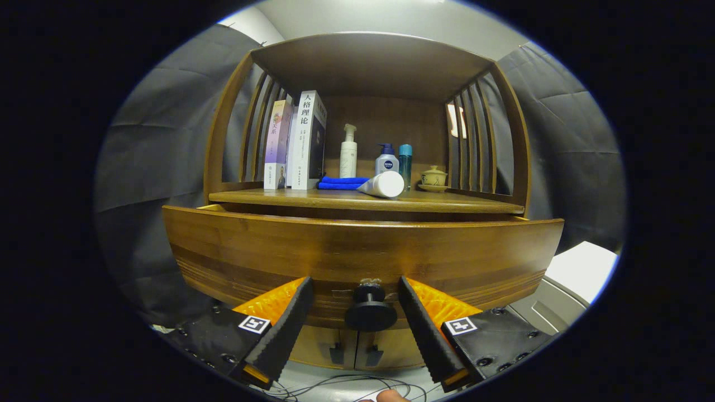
1. camera distance: the spot at pixel x=349, y=188 less than the spot at pixel x=428, y=167? Yes or no?
Yes
2. Give the pixel coordinates of the lidded cup. Not visible? Then just say "skip".
x=434, y=178
3. depth from camera for the spot at pixel x=377, y=249
Report lengths in m.
The depth is 0.137 m.
